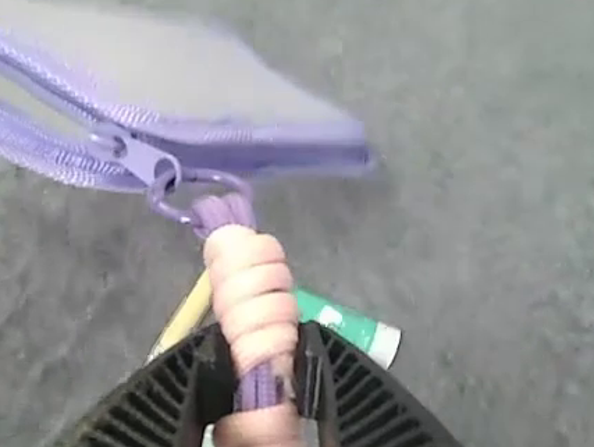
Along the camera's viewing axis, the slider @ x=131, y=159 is 16.6 centimetres out.
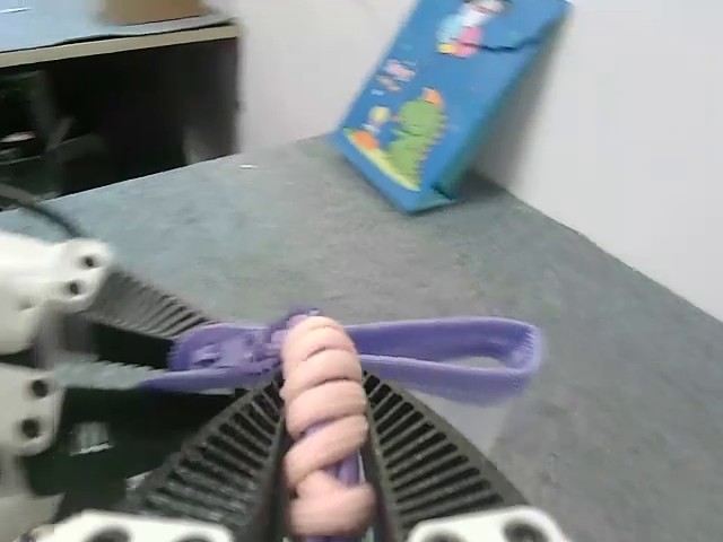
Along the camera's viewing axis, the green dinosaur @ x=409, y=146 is 58.6 centimetres out.
